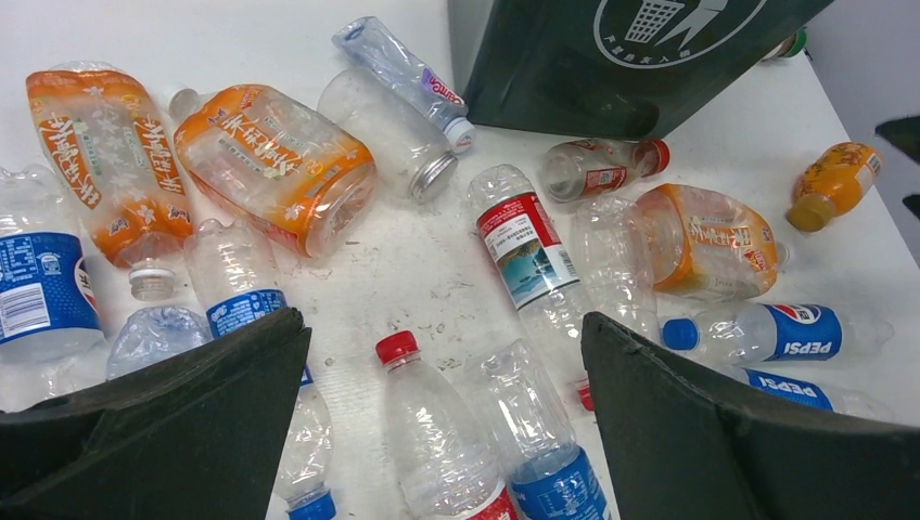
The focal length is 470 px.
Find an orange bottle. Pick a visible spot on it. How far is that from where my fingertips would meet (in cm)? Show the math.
Where the fingertips would meet: pixel (441, 319), depth ≈ 14.9 cm
Orange bottle: pixel (838, 179), depth ≈ 54.4 cm
Forward = object depth - fingertip depth = 54.4 - 14.9 = 39.5 cm
Right of the fingertips ≈ 45.1 cm
Down from the fingertips ≈ -11.9 cm
Total distance = √(forward² + right² + down²) = √(39.5² + 45.1² + (-11.9)²) = 61.1 cm
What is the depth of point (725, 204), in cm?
49.6
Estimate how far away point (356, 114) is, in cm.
41.1
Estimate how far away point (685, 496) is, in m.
0.080
